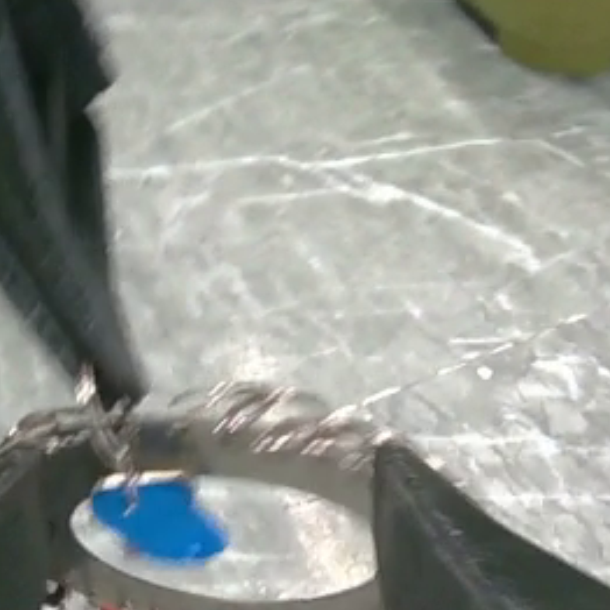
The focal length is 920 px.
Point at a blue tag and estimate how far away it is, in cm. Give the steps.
Location: (159, 518)
Edges: (98, 520), (215, 520)
Span in pixels = 215 - 98 = 117 px
Actual span ≈ 2.7 cm
Depth = focal length * actual span / span in pixels = 920 * 2.7 / 117 = 21.2 cm
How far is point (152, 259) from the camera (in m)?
0.494
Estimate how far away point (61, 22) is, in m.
0.209
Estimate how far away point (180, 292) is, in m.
0.481
